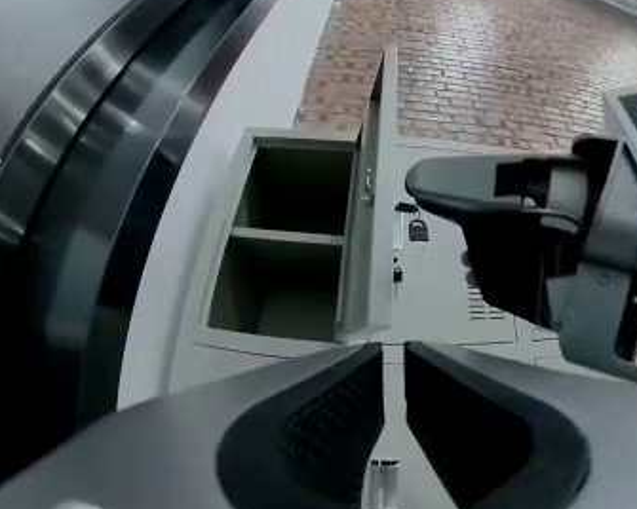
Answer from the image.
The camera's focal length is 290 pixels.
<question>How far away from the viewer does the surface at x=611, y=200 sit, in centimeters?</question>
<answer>The depth is 7.9 cm.</answer>
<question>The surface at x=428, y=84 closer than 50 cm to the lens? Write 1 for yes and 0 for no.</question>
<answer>0</answer>
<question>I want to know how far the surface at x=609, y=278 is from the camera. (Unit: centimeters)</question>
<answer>It's about 8.8 cm away.</answer>
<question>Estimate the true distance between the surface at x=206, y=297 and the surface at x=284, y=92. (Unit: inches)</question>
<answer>Just about 33.1 in.</answer>
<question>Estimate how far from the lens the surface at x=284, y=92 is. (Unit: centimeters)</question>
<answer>The depth is 100.7 cm.</answer>
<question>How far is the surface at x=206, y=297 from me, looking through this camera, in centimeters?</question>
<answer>Around 53.0 cm.</answer>
